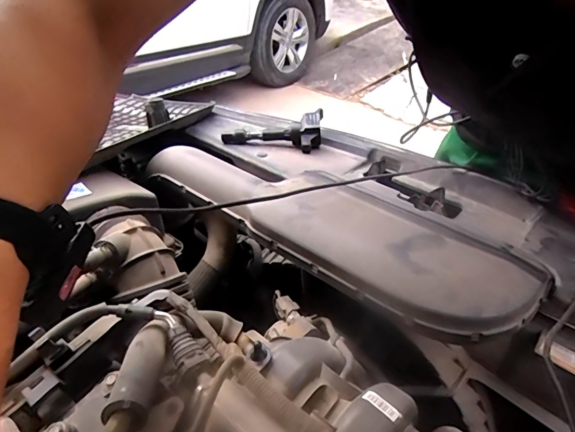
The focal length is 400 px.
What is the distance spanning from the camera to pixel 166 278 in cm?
45.1

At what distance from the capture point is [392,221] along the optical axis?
45.0 cm

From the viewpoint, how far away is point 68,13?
238mm

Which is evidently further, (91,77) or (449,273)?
(449,273)

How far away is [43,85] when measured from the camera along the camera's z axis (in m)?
0.24

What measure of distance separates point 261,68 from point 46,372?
2.69 m

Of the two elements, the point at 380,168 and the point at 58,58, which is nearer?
the point at 58,58

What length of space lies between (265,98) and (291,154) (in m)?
2.23

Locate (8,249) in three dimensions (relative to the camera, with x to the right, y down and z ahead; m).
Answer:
(-0.140, 0.017, 0.201)

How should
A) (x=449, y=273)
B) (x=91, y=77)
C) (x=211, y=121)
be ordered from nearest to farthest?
(x=91, y=77) < (x=449, y=273) < (x=211, y=121)

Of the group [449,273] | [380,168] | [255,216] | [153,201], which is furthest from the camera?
[380,168]

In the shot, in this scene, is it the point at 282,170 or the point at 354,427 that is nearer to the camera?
the point at 354,427

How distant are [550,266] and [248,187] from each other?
364 mm

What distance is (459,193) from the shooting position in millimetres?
586

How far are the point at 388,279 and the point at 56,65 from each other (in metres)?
0.33

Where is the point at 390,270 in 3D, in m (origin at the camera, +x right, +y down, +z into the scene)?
(0.104, 0.056, 0.406)

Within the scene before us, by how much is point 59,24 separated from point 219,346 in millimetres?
263

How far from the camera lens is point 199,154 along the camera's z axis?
0.57 metres

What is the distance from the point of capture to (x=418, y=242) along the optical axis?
1.390ft

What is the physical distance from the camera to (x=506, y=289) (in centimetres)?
38.4

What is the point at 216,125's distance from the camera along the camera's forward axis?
74.9 cm

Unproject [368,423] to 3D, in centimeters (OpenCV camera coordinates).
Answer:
(6.6, 16.8, 32.5)

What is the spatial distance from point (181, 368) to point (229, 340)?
0.10 meters
